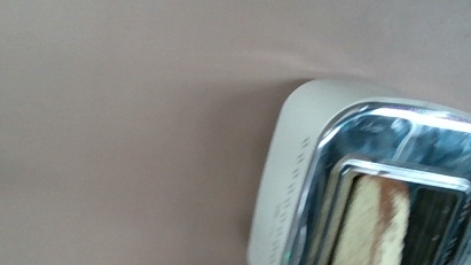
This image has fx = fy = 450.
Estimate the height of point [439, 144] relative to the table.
about 7.1 inches
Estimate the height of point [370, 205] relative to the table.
about 7.7 inches
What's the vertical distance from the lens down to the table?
about 19.1 inches
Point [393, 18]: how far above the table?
about 0.0 inches
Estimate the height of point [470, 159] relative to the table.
about 7.0 inches
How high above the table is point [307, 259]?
about 7.0 inches
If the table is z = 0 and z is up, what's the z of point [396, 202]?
about 8.1 inches
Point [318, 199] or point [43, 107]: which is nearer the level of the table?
point [43, 107]
